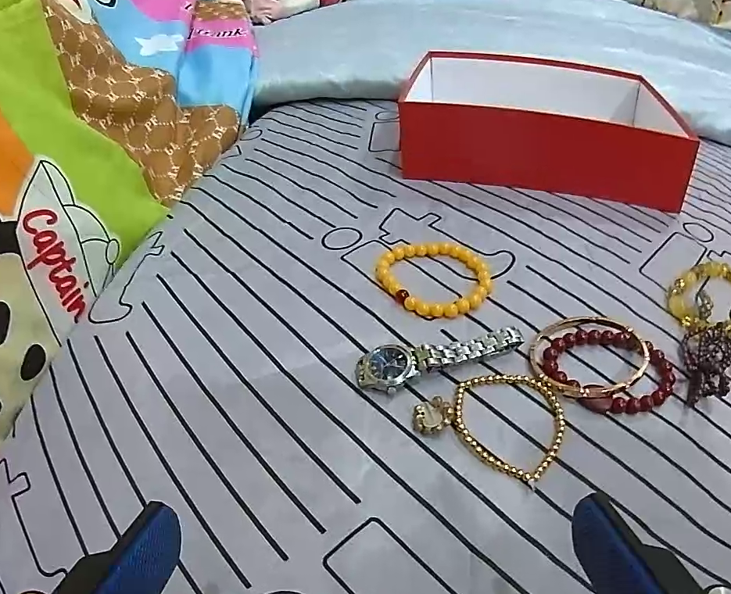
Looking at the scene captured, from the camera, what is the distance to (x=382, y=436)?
0.204 meters

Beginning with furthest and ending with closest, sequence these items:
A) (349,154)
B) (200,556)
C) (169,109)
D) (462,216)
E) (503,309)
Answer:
1. (169,109)
2. (349,154)
3. (462,216)
4. (503,309)
5. (200,556)

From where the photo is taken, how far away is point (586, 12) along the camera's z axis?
887 millimetres

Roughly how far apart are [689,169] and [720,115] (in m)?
0.250

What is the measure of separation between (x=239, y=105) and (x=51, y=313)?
1.104 ft

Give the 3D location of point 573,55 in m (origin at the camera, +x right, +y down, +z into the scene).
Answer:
(0.284, -0.346, 0.569)

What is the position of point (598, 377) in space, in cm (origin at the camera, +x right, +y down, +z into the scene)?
(11.6, 3.7, 21.7)

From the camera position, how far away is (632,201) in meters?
0.329

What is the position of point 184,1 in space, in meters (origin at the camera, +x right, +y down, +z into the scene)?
(-0.268, -0.454, 0.591)

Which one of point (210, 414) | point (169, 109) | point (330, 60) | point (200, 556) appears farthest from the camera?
point (330, 60)

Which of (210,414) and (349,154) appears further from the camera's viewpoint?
(349,154)

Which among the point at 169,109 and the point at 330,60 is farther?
the point at 330,60

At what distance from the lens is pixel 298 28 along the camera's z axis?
2.514ft

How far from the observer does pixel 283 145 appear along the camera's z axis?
44.6 cm

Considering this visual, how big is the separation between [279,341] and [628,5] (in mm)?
1267

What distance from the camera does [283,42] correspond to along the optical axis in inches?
26.72

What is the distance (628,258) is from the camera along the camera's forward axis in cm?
28.0

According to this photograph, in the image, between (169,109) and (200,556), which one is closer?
(200,556)

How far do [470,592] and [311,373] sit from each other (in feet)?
0.420

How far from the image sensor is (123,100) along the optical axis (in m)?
0.415

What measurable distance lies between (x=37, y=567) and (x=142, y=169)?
0.374 m

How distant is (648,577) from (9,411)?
312 mm

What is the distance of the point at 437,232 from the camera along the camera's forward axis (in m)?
0.314
